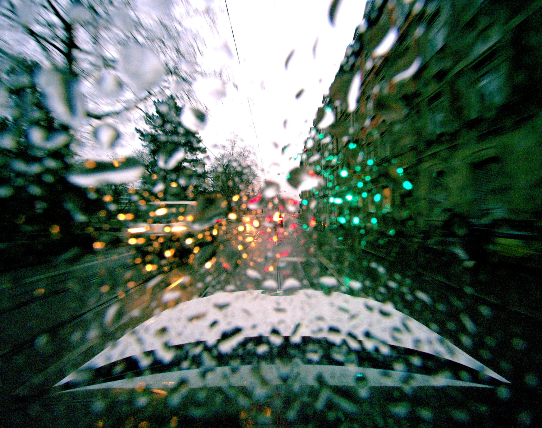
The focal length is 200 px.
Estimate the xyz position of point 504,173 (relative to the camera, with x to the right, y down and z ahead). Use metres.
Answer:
(6.69, -1.13, 5.90)

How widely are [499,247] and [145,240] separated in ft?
35.0

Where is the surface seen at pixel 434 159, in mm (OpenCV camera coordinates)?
(6718, -2197, 8536)

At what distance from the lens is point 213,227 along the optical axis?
34.8 ft

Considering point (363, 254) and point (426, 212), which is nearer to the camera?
point (363, 254)

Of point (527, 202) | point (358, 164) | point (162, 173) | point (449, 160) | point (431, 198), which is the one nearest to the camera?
point (527, 202)

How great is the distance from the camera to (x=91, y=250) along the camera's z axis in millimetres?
8625

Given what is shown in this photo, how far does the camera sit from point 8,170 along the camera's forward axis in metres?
19.6

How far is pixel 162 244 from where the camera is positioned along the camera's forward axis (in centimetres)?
734

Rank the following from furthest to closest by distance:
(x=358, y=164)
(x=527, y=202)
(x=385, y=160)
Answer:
(x=358, y=164) > (x=385, y=160) > (x=527, y=202)

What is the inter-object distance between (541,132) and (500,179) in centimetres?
150

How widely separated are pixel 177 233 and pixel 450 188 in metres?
10.5

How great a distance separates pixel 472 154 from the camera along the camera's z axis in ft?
22.6

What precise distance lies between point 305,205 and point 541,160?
1531 inches

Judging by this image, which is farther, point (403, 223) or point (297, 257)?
point (403, 223)

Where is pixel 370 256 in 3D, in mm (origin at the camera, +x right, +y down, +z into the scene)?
(3485, 1588, 7426)

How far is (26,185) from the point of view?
20837 mm

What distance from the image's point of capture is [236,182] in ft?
121

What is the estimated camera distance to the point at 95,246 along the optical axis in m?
9.05

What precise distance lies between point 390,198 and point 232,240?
962cm

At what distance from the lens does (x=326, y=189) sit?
12.6m

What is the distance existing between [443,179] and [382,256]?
4.44 meters
